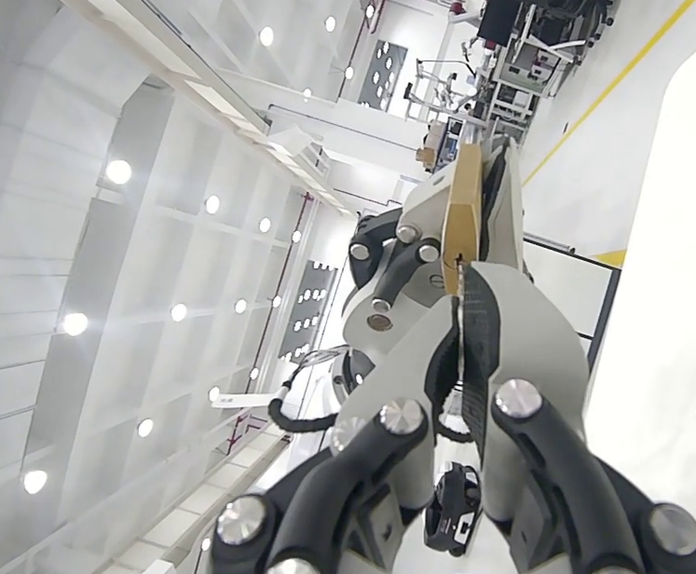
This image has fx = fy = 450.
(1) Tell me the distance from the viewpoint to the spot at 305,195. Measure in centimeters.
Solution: 680.3cm
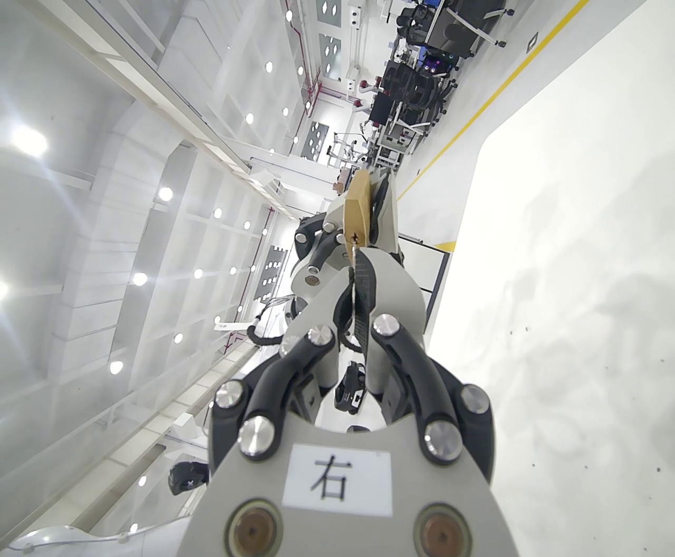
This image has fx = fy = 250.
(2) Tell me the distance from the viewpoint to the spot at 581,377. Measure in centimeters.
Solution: 19.4cm
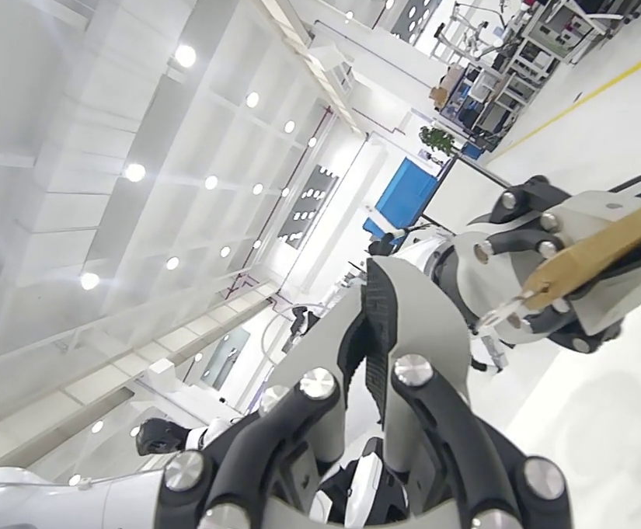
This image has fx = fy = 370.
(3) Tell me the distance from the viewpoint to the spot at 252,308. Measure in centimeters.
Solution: 641.2cm
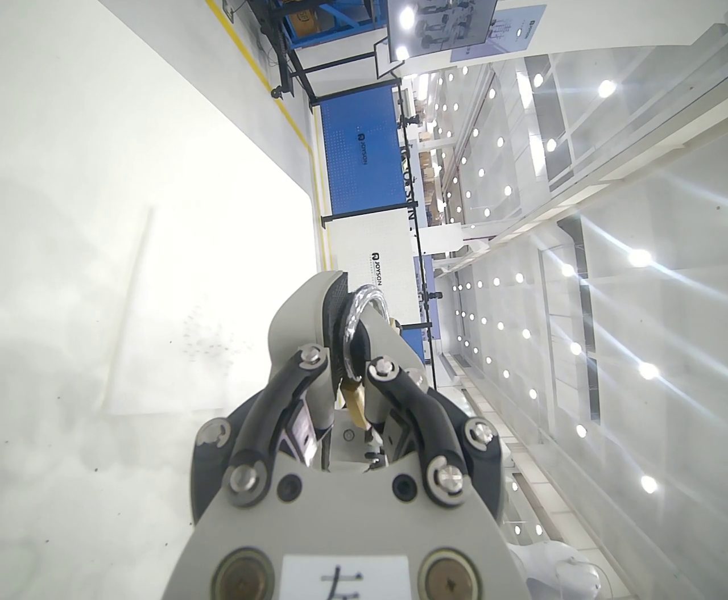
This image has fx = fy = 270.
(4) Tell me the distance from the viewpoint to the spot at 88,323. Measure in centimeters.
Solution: 20.2cm
